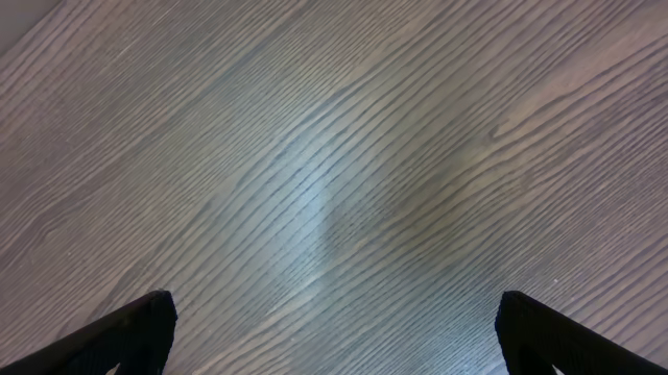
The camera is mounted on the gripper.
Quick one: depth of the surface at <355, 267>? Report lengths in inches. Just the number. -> 12.5
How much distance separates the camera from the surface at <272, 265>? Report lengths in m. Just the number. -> 0.323
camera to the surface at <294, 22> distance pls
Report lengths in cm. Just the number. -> 32.1
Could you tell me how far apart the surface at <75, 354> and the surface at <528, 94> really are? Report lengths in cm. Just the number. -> 35.2
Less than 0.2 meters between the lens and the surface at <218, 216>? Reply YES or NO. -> NO
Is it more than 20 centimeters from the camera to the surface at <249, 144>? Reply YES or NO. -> YES
